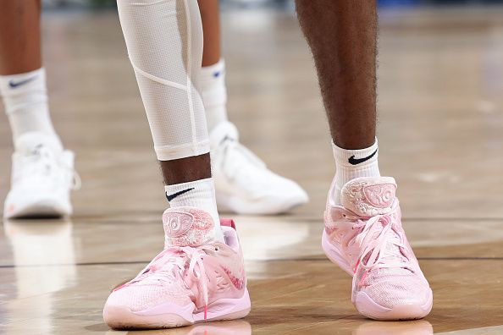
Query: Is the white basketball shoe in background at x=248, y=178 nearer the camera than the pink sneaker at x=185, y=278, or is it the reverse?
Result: pink sneaker
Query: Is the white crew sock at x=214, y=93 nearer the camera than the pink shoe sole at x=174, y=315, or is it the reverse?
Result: pink shoe sole
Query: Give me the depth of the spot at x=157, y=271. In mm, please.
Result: 2292
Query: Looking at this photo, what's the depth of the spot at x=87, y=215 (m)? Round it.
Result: 3.12
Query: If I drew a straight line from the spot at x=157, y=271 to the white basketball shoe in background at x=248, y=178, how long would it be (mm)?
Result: 845
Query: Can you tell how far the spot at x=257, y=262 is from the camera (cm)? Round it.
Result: 263
